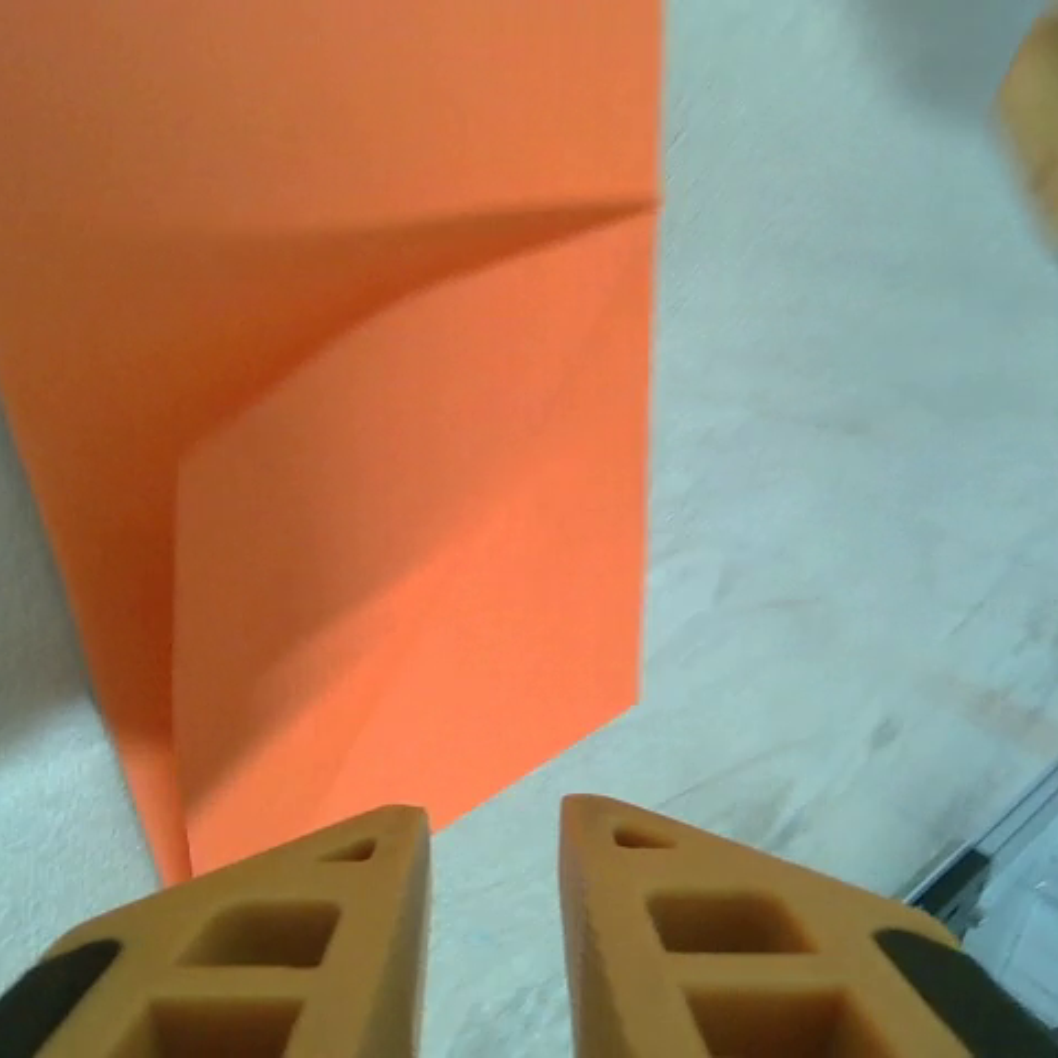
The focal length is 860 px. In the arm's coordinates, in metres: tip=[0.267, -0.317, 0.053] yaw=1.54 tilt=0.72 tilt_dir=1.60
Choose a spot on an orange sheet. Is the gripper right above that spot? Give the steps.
Orange sheet: at (305, 263)
Where the gripper would land: (308, 683)
Error right in the image ~ 0.004 m
Error up in the image ~ 0.057 m
Image right, in the arm's axes = (cos(yaw), sin(yaw)) = (cos(1.54), sin(1.54)) = (0.031, 1.000)
Image up, in the arm's axes = (-sin(yaw), cos(yaw)) = (-1.000, 0.031)
Move = error right * image right + error up * image up = 0.004 * (0.031, 1.000) + 0.057 * (-1.000, 0.031) = (-0.057, 0.006) m
Target = tip + move = (0.267, -0.317) + (-0.057, 0.006) = (0.210, -0.311) m
Length of the move = sqrt((-0.057)**2 + 0.006**2) = 0.057 m
Lined up (within 0.02 m)? 0.057 >= 0.02, so no
